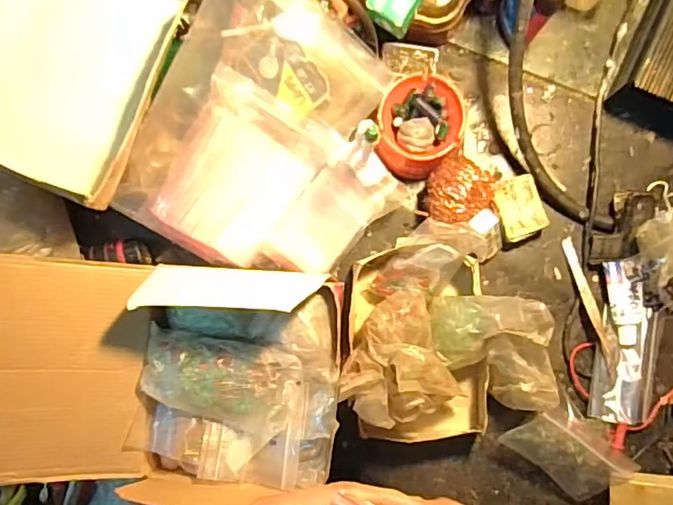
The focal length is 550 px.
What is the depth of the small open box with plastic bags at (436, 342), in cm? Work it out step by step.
Edges: (339, 394), (560, 394)
True size ≈ 19.9 cm
Size in pixels = 560 − 339 = 221 px
Distance = focal length × true size / size in pixels = 550 × 19.9 / 221 = 49.5 cm
